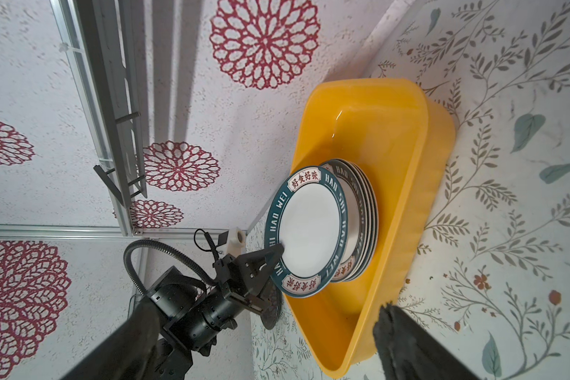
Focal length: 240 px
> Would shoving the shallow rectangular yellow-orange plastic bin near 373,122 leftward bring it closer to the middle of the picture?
Yes.
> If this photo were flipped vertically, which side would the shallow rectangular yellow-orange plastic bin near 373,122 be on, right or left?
Right.
